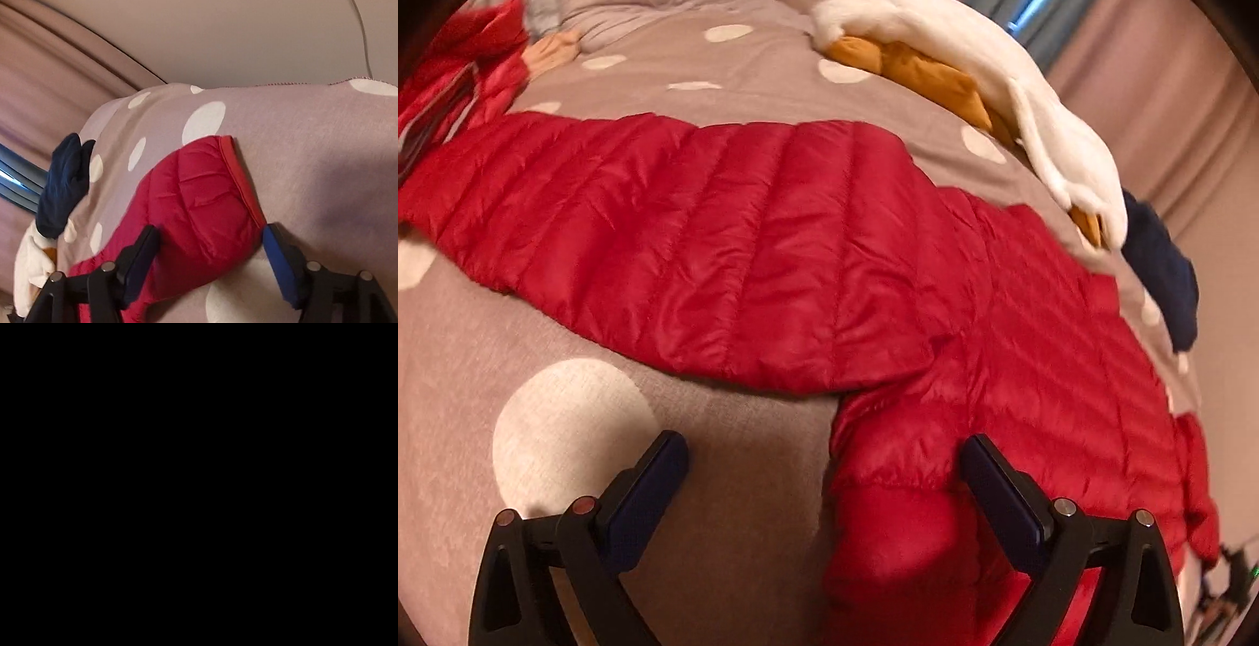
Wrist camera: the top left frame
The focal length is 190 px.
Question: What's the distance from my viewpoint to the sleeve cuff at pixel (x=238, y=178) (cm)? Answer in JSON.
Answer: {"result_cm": 13.4}

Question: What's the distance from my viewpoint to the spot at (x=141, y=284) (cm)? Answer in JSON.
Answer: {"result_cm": 7.8}

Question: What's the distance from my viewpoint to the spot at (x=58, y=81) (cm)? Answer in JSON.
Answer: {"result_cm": 89.4}

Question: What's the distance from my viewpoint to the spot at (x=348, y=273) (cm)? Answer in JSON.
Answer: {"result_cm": 6.4}

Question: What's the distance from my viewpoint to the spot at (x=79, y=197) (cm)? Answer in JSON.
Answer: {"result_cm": 40.4}

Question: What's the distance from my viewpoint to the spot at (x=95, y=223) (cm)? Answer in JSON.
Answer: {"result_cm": 38.1}

